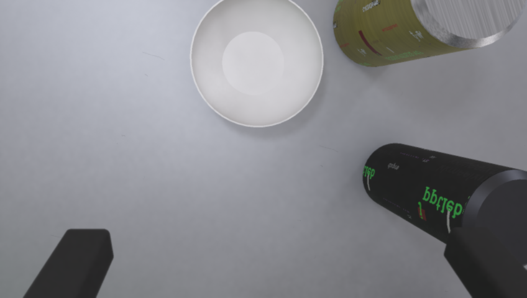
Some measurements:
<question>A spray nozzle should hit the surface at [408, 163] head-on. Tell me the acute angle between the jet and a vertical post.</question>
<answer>around 90°</answer>
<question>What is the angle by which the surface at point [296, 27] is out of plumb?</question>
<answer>around 40°</answer>
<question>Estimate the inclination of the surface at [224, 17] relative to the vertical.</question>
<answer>around 42°</answer>
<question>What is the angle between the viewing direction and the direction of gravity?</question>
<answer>around 11°</answer>
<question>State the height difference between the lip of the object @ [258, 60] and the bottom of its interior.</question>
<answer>around 1.0 inches</answer>
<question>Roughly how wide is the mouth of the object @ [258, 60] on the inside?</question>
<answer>around 3.5 inches</answer>
